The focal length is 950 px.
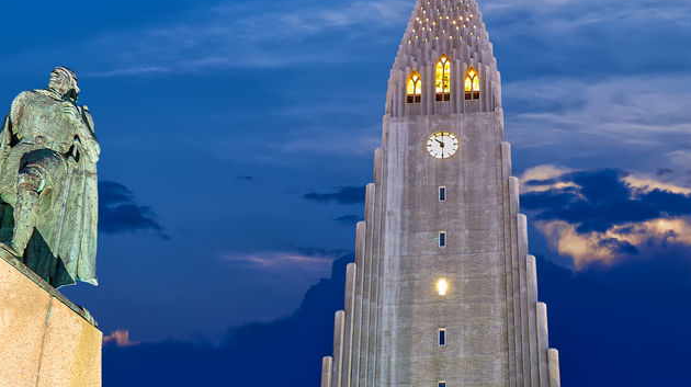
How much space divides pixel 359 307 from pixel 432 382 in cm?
317

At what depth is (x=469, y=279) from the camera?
29451mm

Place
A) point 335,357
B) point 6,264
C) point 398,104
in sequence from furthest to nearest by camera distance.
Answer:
1. point 398,104
2. point 335,357
3. point 6,264

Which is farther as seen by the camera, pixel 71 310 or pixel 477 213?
pixel 477 213

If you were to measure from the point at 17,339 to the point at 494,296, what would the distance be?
72.1 feet

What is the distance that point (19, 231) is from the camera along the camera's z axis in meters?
8.97

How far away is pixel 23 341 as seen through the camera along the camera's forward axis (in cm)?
851

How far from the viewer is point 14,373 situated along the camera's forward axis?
8.33m

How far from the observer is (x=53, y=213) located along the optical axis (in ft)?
31.5

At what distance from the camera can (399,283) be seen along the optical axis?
29824mm

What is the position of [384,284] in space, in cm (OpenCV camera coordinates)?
(125, 288, 2973)

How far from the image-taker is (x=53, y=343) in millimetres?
8855

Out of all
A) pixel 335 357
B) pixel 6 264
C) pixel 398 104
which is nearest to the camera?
pixel 6 264

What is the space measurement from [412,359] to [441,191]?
5.86 metres

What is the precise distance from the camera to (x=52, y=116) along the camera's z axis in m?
9.58

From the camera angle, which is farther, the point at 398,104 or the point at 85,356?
the point at 398,104

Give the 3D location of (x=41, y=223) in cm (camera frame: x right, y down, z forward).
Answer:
(-291, 31, 950)

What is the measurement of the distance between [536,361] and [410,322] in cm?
423

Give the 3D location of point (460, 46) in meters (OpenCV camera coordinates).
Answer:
(4.09, -5.15, 33.78)

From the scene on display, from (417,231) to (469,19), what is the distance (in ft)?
29.2

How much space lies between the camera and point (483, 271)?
1160 inches

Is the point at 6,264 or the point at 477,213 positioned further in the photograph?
the point at 477,213

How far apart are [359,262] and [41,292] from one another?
21207mm
